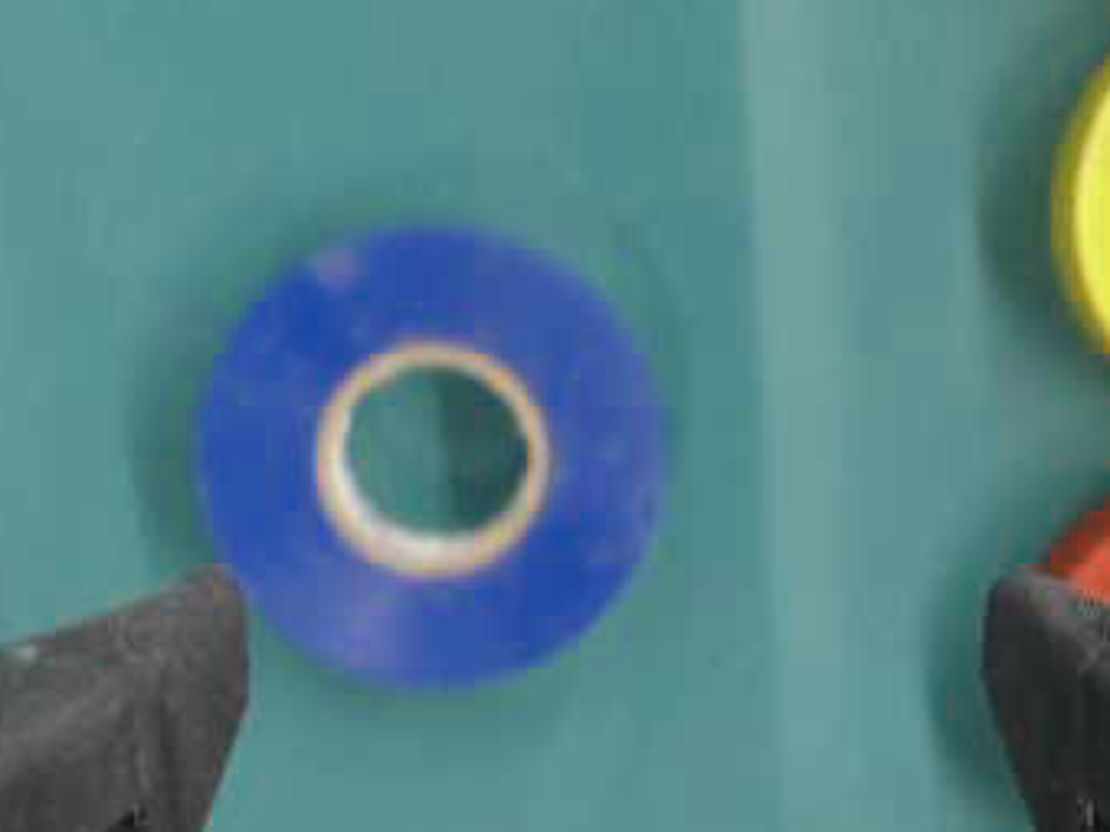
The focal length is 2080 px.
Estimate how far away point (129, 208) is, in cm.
34.4
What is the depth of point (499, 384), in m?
0.335
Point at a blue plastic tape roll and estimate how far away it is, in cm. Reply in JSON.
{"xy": [394, 604], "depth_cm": 34.2}
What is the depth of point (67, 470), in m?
0.351
